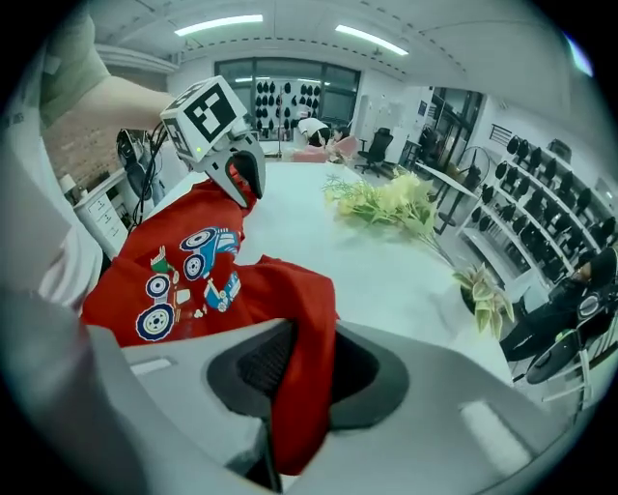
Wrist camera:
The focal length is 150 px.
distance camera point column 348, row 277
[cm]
18
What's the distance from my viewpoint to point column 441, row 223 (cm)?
199
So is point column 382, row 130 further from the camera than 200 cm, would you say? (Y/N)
Y
